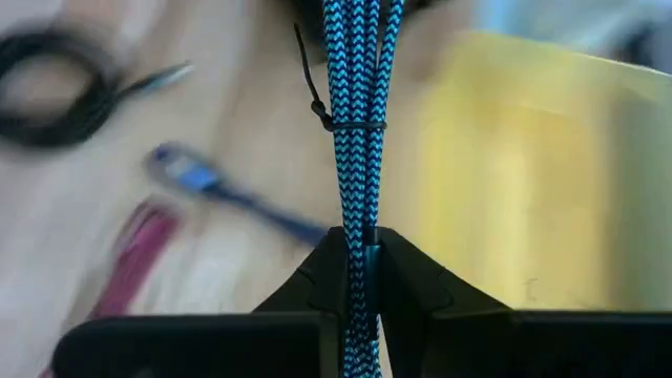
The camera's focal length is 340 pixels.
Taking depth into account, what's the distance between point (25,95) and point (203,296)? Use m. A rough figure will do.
They're about 0.19 m apart.
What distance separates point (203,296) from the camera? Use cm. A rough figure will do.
The camera is 22 cm from point (203,296).
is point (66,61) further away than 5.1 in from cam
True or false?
true
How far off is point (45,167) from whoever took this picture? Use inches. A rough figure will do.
Close to 9 in.
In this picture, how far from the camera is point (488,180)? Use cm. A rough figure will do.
It's about 28 cm away.
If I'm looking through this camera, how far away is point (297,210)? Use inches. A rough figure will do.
10 in.
